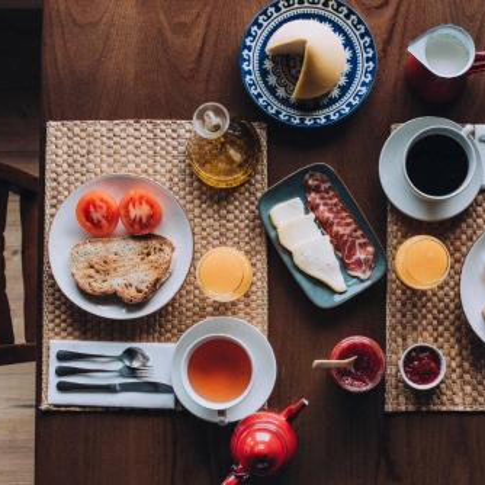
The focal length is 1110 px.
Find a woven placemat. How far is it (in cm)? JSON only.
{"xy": [198, 202], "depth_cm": 176.8}
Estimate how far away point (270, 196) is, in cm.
174.5
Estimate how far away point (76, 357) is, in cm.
173.5
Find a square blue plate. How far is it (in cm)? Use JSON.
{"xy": [350, 204], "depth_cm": 175.1}
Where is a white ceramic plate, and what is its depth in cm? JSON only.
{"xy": [76, 234], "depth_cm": 174.1}
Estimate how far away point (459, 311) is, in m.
1.759
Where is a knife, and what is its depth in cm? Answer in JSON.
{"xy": [115, 386], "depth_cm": 173.1}
